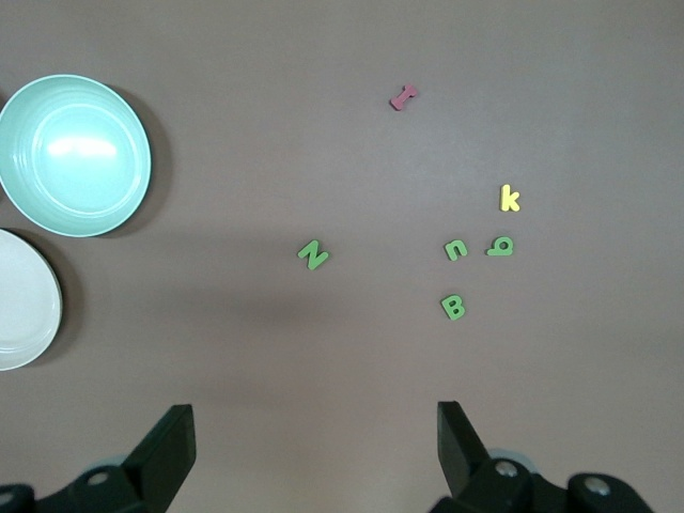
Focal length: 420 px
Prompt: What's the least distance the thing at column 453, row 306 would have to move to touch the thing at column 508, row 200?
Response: 0.124 meters

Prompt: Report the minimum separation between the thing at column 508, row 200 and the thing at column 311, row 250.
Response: 0.229 meters

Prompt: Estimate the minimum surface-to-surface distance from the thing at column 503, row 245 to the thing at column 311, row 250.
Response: 0.206 meters

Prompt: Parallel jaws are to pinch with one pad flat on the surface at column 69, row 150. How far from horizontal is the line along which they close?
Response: 89°

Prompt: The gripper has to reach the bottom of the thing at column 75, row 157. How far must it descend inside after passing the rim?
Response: 0.021 meters

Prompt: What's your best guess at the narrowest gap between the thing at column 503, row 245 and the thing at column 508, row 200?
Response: 0.033 meters

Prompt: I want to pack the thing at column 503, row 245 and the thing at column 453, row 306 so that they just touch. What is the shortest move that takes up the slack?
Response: 0.066 meters

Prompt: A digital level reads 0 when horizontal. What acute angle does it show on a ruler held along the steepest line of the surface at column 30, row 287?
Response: 3°

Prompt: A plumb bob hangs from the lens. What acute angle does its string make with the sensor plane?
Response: 81°

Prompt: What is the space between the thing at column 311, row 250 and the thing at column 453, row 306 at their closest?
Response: 0.162 meters

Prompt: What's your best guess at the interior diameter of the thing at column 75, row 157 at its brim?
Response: 0.190 meters

